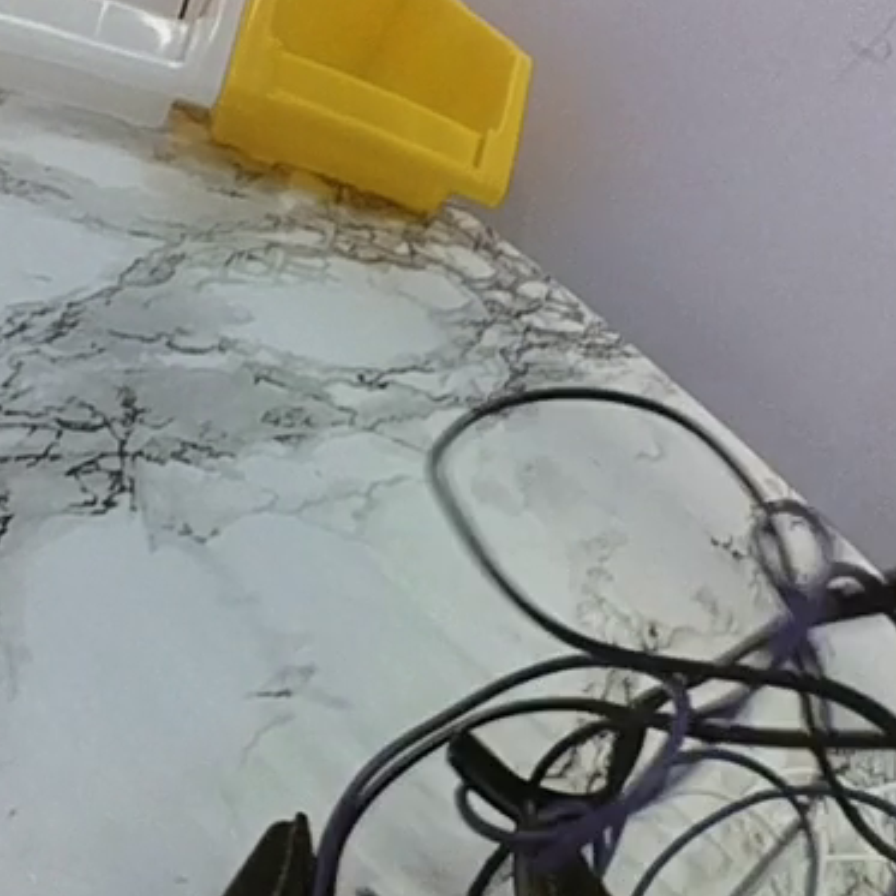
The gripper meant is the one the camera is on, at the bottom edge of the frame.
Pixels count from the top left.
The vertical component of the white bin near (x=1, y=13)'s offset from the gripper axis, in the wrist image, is 4.8 in up.
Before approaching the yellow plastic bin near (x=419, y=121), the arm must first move 0.1 in right and 2.9 in up.
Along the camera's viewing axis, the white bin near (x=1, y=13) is 8.2 in out.
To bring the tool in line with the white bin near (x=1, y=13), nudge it left.
